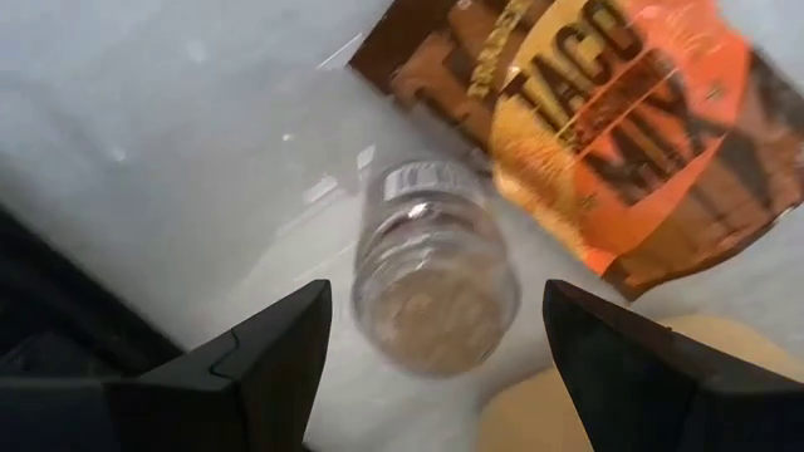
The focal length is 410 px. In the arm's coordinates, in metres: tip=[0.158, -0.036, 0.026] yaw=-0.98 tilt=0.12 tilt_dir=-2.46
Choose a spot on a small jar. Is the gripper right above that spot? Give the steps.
Small jar: pixel (432, 301)
Going straight down, the gripper lands at: (442, 300)
Gap right in the picture: about -0.004 m
Gap up in the picture: about 0.012 m
Picture right, in the arm's axes = (cos(yaw), sin(yaw)) = (cos(-0.98), sin(-0.98)) = (0.557, -0.830)
Picture up, in the arm's axes = (-sin(yaw), cos(yaw)) = (0.830, 0.557)
Move = gap right * picture right + gap up * picture up = -0.004 * (0.557, -0.830) + 0.012 * (0.830, 0.557) = (0.008, 0.010) m
New position = tip + move = (0.158, -0.036) + (0.008, 0.010) = (0.166, -0.026) m
Length of the move = sqrt(0.008^2 + 0.010^2) = 0.013 m
Lined up (within 0.02 m)? 0.013 < 0.02, so yes
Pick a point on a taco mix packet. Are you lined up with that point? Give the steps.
Taco mix packet: pixel (628, 138)
Going straight down, the gripper lands at: (442, 300)
Gap right in the picture: about 0.054 m
Gap up in the picture: about 0.037 m
Picture right, in the arm's axes = (cos(yaw), sin(yaw)) = (cos(-0.98), sin(-0.98)) = (0.557, -0.830)
Picture up, in the arm's axes = (-sin(yaw), cos(yaw)) = (0.830, 0.557)
Move = gap right * picture right + gap up * picture up = 0.054 * (0.557, -0.830) + 0.037 * (0.830, 0.557) = (0.061, -0.024) m
New position = tip + move = (0.158, -0.036) + (0.061, -0.024) = (0.219, -0.060) m
Length of the move = sqrt(0.061^2 + (-0.024)^2) = 0.066 m
Lined up (within 0.02 m)? 0.066 >= 0.02, so no
